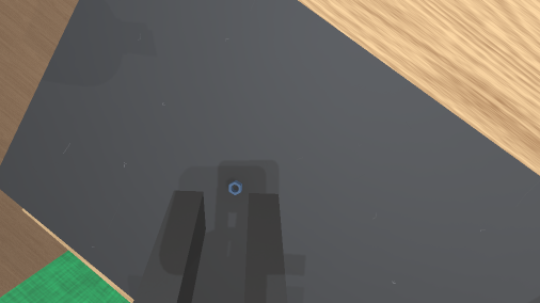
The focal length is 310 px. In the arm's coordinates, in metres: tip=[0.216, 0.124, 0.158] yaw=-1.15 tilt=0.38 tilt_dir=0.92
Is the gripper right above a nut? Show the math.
Nut: at (235, 191)
Spot straight below the gripper: (279, 131)
Gap right in the image ≈ -0.044 m
Gap up in the image ≈ -0.067 m
Image right, in the arm's axes = (cos(yaw), sin(yaw)) = (cos(-1.15), sin(-1.15)) = (0.408, -0.913)
Image up, in the arm's axes = (-sin(yaw), cos(yaw)) = (0.913, 0.408)
Move = gap right · image right + gap up · image up = -0.044 · (0.408, -0.913) + (-0.067) · (0.913, 0.408) = (-0.079, 0.013) m
New position = tip + move = (0.216, 0.124) + (-0.079, 0.013) = (0.137, 0.137) m
Distance to move = √((-0.079)² + 0.013²) = 0.080 m
Lined up (within 0.02 m)? 0.080 ≥ 0.02, so no
